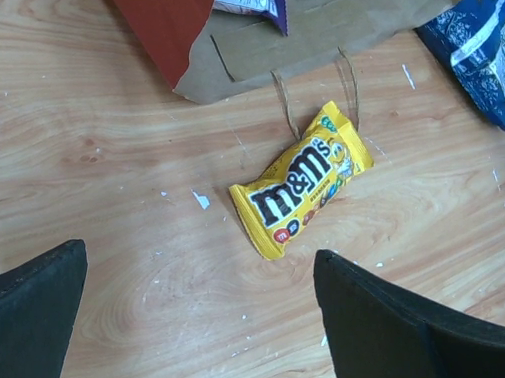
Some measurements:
### Would the NumPy slice img[:, img.shape[1] // 2:] include the part of the blue chip bag @ (470, 38)?
Yes

### To fix the centring error on the blue chip bag @ (470, 38), should the camera be rotated left or right?
Right

